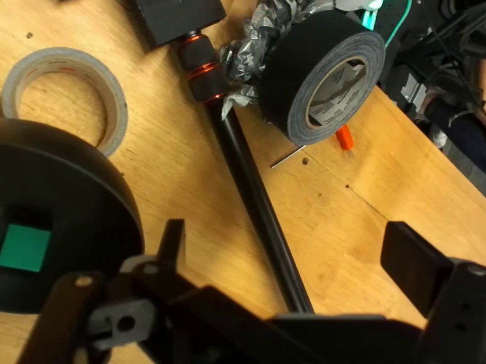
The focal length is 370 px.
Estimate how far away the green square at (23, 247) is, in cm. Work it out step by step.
True span ≈ 3.4 cm
Edges: (18, 269), (28, 226)
Span in pixels = √((28 − 18)² + (269 − 226)²) = 44 px
Distance = focal length × true span ÷ span in pixels = 370 × 3.4 ÷ 44 = 28.6 cm
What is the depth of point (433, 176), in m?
0.565
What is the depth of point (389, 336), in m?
0.089
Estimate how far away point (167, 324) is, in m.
0.100
